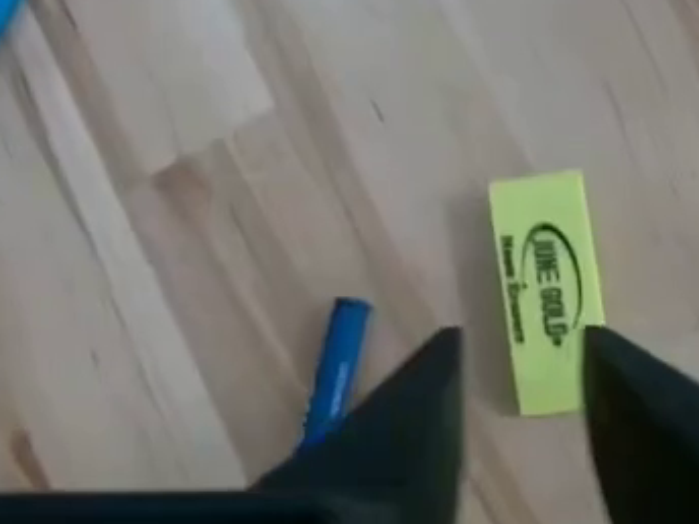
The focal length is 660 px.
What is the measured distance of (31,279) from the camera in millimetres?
172

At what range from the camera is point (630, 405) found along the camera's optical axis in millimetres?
76

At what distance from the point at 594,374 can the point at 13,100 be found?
0.15 m

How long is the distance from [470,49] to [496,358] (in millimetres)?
68

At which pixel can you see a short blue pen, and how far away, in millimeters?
(338, 352), 145 millimeters

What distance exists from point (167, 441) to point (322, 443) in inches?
4.00

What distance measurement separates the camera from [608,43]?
0.13m

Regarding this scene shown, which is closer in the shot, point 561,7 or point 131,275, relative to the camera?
point 561,7

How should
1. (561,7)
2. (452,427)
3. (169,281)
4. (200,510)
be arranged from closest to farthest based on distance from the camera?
(200,510) → (452,427) → (561,7) → (169,281)

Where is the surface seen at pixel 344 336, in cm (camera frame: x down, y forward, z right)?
(1.6, 14.5, 0.0)

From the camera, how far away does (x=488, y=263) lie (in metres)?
0.14

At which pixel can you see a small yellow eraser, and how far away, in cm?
[541,289], 13.1 cm

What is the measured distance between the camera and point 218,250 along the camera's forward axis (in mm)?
158

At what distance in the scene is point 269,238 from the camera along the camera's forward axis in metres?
0.15

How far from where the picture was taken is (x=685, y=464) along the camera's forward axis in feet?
0.20

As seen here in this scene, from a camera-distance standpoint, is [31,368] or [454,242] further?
[31,368]

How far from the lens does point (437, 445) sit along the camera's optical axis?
0.230 feet

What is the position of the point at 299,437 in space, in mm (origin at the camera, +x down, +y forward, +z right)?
(39, 151, -10)

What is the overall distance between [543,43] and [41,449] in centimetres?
14.9
